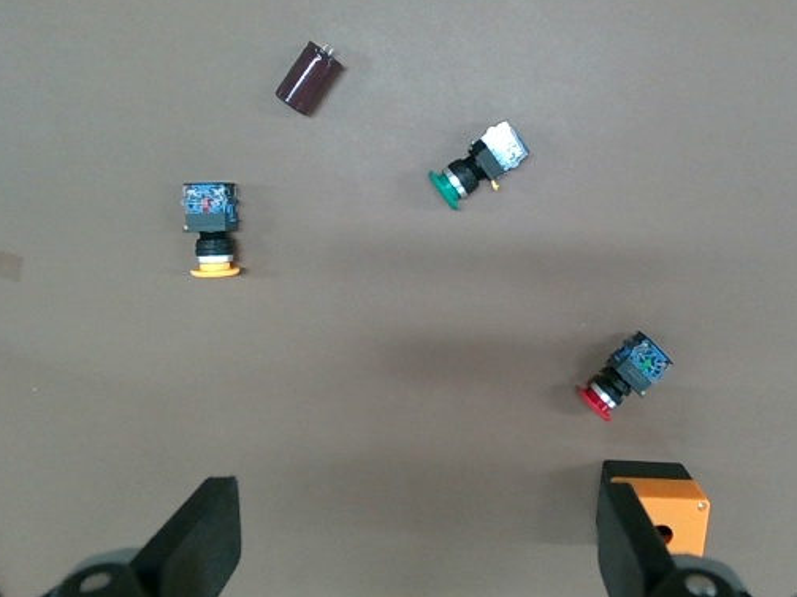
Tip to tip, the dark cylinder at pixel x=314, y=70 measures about 2 inches.
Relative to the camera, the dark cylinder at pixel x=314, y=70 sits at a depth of 19 inches.
